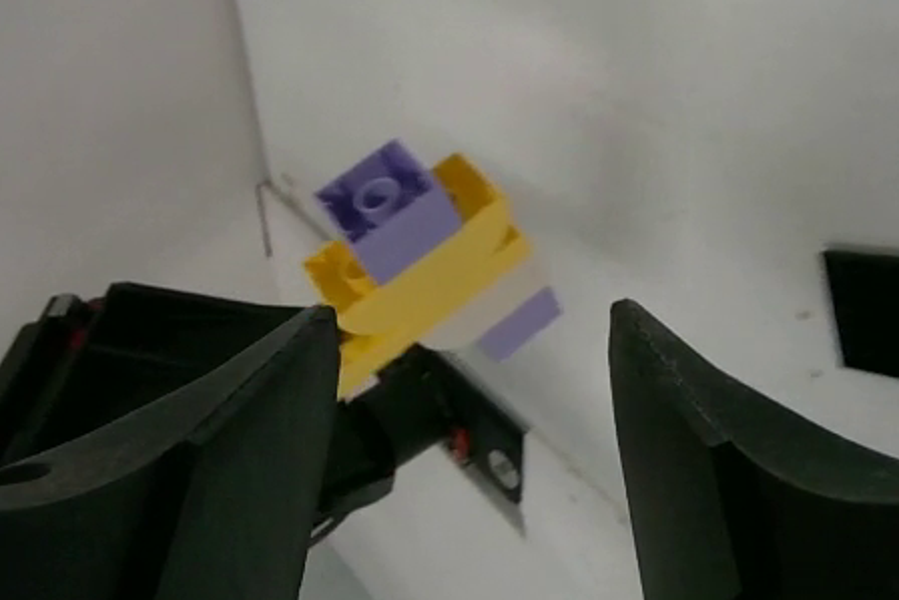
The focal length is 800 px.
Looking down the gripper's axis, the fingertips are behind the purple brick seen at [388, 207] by 2.7 inches.
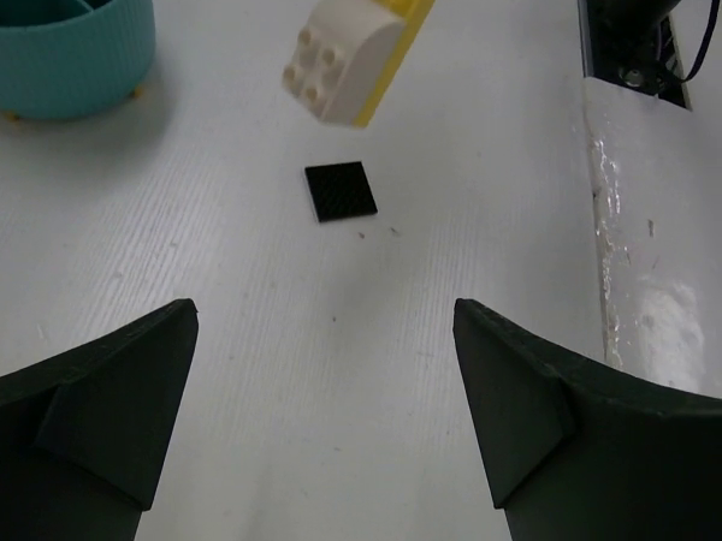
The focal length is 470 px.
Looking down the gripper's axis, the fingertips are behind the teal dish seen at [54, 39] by 7.4 inches.
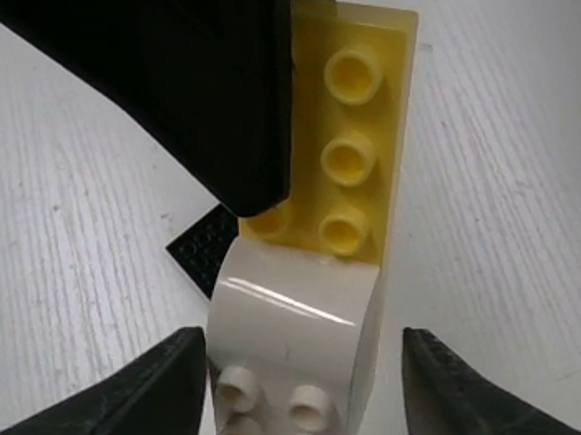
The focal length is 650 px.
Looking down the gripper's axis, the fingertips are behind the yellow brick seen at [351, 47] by 0.6 inches.
